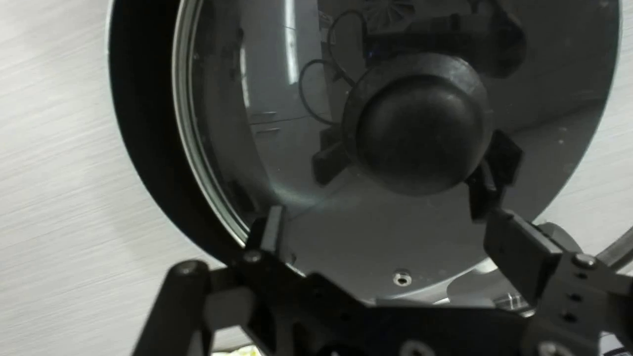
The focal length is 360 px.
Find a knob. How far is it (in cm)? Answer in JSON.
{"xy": [420, 133], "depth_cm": 12.7}
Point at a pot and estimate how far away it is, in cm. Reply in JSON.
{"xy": [144, 124], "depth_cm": 18.5}
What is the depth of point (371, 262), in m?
0.20
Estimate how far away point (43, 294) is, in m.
0.34
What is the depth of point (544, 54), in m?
0.17
